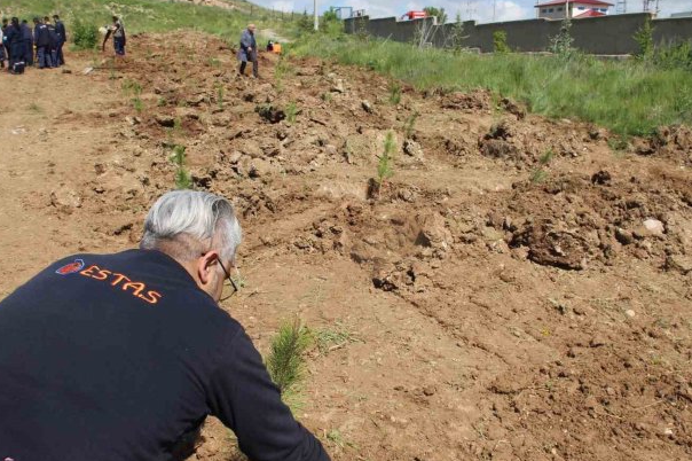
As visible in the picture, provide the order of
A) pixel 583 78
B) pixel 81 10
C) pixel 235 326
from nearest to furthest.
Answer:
pixel 235 326 → pixel 583 78 → pixel 81 10

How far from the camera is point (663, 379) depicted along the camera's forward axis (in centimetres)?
381

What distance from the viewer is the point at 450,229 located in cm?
542

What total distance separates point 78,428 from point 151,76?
1208 centimetres

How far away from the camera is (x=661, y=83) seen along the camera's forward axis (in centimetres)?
1000

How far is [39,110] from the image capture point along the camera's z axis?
10.6 metres

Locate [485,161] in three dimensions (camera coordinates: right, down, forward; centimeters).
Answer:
(165, -82, 753)

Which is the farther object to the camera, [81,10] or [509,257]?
[81,10]

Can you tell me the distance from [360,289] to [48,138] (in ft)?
20.6

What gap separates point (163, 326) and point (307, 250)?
376 centimetres

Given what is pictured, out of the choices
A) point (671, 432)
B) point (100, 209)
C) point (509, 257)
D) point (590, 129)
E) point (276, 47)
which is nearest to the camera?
point (671, 432)

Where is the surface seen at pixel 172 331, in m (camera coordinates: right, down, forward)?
(-0.48, 0.28, 1.73)

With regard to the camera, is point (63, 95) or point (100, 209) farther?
point (63, 95)

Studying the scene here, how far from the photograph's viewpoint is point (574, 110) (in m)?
9.26

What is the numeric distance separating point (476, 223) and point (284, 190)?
207cm

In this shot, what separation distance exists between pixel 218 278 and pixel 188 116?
7378 millimetres

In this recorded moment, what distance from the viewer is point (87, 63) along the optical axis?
1490cm

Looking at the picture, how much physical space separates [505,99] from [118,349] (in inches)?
338

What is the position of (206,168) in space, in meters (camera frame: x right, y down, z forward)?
(-1.56, -0.70, 7.08)

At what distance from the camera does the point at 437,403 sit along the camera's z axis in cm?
358

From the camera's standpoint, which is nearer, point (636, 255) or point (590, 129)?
point (636, 255)

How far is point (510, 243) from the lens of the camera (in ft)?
18.1

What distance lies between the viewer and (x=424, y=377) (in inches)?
150
